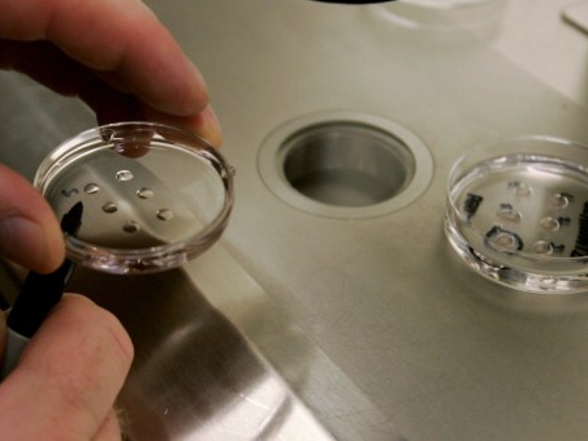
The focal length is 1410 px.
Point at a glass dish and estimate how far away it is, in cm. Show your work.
Location: (138, 195)
Edges: (34, 182), (232, 203)
Size in the image = √((232 - 34)² + (203 - 182)²) = 199 px
Physical size ≈ 5.9 cm
Depth = focal length · physical size / size in the image = 1410 · 5.9 / 199 = 41.8 cm
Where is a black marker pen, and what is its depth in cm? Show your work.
Location: (38, 298)
Edges: (0, 379), (82, 204)
Size in the image = √((82 - 0)² + (379 - 204)²) = 193 px
Physical size ≈ 5.2 cm
Depth = focal length · physical size / size in the image = 1410 · 5.2 / 193 = 38.0 cm
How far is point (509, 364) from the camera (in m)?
0.40
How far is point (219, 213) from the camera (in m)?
0.40
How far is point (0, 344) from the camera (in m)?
0.37
